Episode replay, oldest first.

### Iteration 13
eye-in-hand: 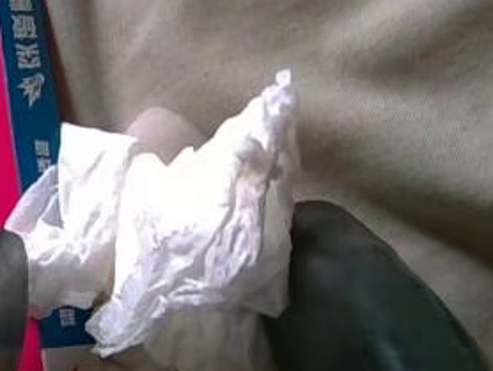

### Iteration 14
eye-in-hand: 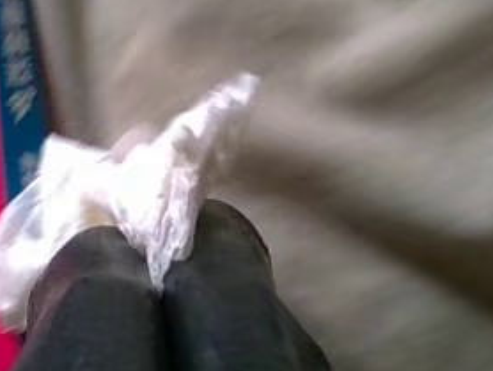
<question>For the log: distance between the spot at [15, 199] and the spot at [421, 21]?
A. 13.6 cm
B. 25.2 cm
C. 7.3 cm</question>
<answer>C</answer>
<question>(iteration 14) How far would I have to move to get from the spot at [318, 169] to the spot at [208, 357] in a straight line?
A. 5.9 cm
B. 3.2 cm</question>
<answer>A</answer>
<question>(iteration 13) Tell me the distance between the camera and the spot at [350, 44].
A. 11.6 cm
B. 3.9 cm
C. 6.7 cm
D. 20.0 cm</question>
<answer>A</answer>
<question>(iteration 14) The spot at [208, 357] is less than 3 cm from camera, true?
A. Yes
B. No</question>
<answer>B</answer>
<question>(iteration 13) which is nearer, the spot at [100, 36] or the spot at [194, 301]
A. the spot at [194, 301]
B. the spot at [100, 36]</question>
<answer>A</answer>
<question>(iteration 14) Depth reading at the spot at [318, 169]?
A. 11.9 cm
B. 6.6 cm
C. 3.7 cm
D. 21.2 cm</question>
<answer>A</answer>
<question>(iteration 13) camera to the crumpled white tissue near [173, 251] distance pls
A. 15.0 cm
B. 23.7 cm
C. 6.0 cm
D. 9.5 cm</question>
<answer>D</answer>
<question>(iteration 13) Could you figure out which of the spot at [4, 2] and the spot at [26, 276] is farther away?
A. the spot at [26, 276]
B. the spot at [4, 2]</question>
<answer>B</answer>
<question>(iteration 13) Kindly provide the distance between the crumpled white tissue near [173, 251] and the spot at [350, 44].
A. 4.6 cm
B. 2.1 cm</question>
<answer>A</answer>
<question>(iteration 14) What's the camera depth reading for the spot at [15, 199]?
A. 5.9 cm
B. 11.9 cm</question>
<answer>B</answer>
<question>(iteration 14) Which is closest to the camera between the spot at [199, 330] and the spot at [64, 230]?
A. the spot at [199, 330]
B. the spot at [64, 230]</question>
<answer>A</answer>
